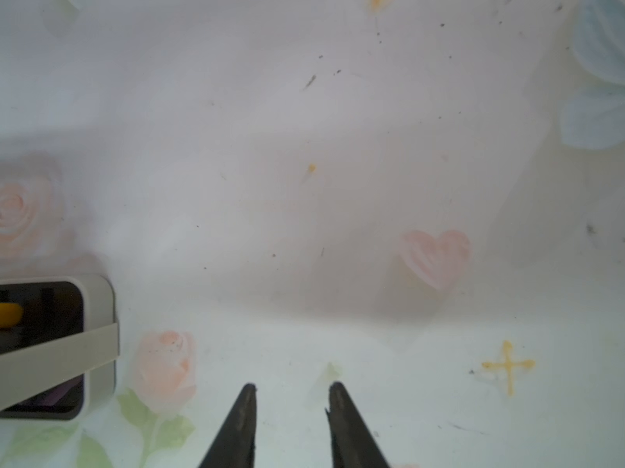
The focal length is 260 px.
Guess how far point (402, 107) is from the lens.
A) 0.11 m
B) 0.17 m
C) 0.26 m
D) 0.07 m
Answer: B
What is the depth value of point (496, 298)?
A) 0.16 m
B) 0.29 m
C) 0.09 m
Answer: A
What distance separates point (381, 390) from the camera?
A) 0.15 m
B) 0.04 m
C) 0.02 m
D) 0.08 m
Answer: A
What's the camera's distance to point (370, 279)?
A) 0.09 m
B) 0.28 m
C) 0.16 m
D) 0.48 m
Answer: C
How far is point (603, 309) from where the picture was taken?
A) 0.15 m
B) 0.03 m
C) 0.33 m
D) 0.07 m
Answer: A
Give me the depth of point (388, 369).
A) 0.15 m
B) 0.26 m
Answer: A
